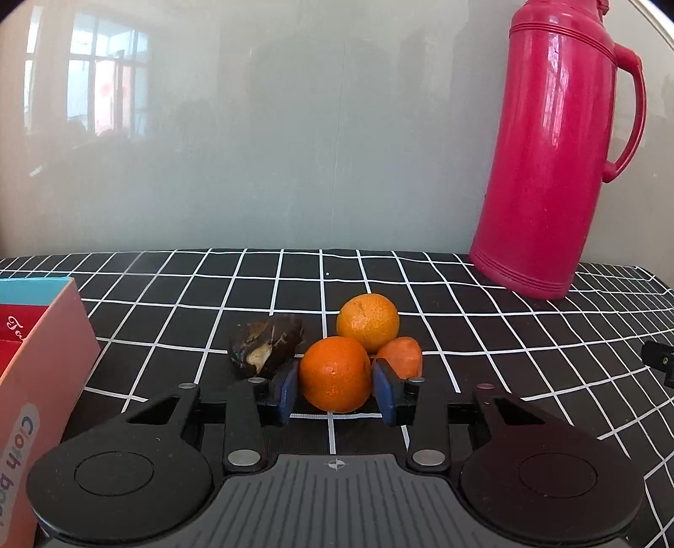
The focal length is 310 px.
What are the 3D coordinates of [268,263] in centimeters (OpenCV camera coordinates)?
(-6.5, -2.6, 29.3)

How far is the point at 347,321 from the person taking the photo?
18.3cm

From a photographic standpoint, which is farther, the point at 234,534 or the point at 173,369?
the point at 173,369

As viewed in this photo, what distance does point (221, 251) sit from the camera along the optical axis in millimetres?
308

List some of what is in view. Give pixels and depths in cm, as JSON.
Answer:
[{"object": "checked cloth", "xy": [485, 337], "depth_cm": 22.2}]

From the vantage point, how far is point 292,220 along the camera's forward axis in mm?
343

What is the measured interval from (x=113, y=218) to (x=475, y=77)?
46.0cm

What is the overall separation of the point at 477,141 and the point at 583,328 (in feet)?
0.78

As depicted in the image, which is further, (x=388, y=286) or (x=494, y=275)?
(x=494, y=275)

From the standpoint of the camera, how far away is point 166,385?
16.0 centimetres

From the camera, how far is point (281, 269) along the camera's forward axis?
0.942 ft

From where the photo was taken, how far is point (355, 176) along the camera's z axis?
1.069 ft

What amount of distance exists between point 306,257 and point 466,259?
0.593 ft

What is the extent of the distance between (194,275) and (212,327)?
81 mm

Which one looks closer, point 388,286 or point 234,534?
point 234,534

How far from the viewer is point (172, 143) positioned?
0.28 metres

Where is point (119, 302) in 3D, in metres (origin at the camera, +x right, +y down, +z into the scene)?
(-0.183, 0.009, 0.219)

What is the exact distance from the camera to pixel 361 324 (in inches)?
7.04
